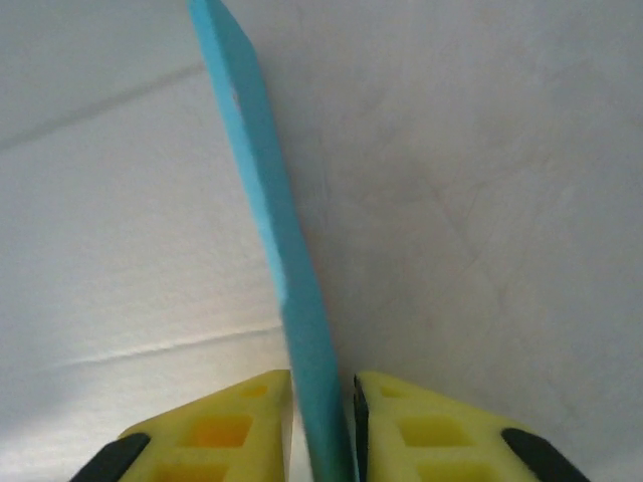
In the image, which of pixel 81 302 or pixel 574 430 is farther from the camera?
pixel 81 302

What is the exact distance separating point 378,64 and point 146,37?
2.31 inches

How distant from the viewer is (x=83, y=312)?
0.363 ft

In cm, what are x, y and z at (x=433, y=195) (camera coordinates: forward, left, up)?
(8.6, -2.6, 1.0)

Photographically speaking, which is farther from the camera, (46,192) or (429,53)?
(46,192)

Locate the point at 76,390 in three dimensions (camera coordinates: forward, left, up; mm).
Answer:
(114, 70, -43)

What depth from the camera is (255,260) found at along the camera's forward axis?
0.319 ft

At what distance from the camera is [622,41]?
7.6 centimetres

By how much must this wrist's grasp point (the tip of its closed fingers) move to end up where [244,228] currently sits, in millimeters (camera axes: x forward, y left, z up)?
(4, 19, 38)

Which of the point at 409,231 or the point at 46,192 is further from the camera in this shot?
the point at 46,192

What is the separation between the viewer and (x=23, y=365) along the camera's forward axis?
118 mm

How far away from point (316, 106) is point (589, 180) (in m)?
0.06

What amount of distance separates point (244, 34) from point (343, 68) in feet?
0.07

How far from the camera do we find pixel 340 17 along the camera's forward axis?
87 millimetres

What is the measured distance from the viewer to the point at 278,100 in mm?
92

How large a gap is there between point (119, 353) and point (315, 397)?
0.218 ft

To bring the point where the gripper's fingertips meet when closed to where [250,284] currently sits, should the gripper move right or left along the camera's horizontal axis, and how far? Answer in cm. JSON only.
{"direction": "left", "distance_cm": 1.8}

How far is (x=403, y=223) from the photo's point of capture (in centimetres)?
8.8

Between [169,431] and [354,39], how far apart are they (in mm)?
86

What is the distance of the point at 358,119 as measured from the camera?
88 millimetres

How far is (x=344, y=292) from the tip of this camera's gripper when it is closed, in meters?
0.02

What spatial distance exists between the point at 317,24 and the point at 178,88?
3.7 centimetres

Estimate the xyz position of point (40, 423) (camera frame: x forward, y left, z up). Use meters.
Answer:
(0.118, 0.084, -0.055)

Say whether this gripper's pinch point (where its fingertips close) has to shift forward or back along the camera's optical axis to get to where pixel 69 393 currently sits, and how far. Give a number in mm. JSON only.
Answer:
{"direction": "forward", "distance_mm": 22}

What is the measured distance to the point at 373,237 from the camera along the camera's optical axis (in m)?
0.09
